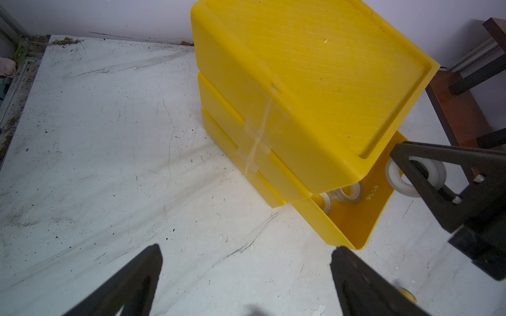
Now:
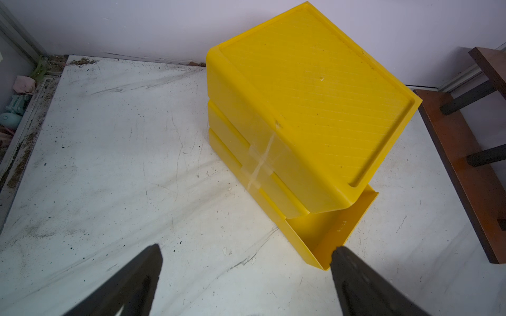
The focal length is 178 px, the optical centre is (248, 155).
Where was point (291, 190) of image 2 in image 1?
[290, 168]
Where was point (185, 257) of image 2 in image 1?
[179, 245]
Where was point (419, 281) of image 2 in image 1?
[426, 268]
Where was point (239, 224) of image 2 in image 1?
[236, 210]
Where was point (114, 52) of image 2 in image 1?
[99, 31]
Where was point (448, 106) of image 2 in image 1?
[457, 86]
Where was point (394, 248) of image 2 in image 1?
[400, 233]
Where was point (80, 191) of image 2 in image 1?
[65, 177]
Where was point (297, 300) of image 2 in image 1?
[297, 288]
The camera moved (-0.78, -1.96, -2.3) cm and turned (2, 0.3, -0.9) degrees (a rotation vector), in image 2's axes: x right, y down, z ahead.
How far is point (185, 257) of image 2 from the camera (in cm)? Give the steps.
Match in image 1: (179, 245)
Lens distortion: small, but non-square pixels can throw off triangulation
Depth by eye ≈ 31.0 cm
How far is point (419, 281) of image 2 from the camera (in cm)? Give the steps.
Match in image 1: (426, 268)
Lens distortion: small, but non-square pixels can throw off triangulation
Depth by eye ≈ 36.8 cm
